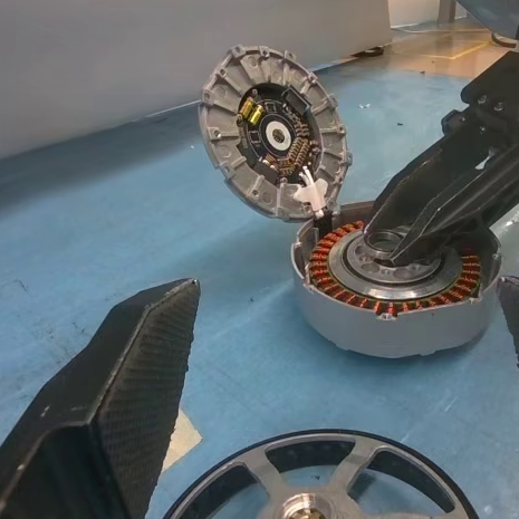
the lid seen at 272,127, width 9.0 cm
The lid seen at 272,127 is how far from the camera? 22.8 cm
